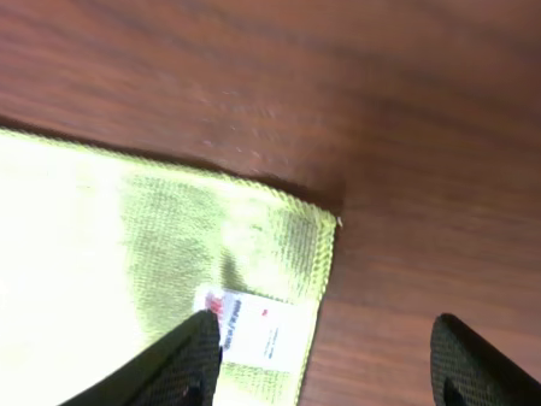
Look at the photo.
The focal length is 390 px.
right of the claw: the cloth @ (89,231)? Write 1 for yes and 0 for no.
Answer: 0
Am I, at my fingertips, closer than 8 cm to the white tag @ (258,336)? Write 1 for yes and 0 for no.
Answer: 1
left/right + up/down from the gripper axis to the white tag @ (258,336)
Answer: The gripper should go 23 mm to the left and 30 mm down.
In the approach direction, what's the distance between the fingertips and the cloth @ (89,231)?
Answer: The cloth @ (89,231): 43 mm.
